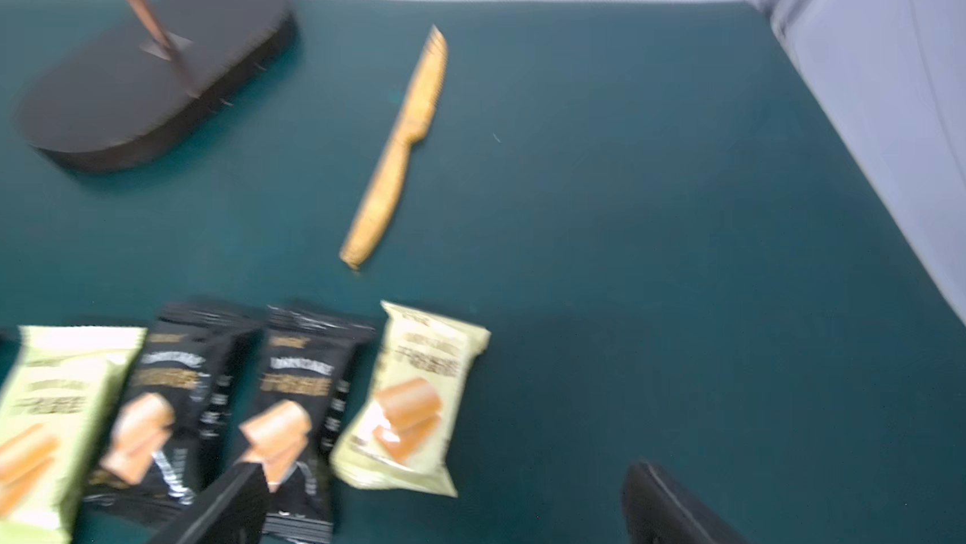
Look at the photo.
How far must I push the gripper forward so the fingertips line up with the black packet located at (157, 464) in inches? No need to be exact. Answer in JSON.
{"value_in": 2}
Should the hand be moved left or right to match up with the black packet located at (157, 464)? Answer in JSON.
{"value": "left"}
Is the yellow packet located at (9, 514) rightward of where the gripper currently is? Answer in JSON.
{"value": false}
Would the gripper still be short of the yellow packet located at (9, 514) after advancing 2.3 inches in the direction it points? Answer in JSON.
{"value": false}
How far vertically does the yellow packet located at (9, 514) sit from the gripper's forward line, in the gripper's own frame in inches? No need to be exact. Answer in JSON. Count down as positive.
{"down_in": 3}
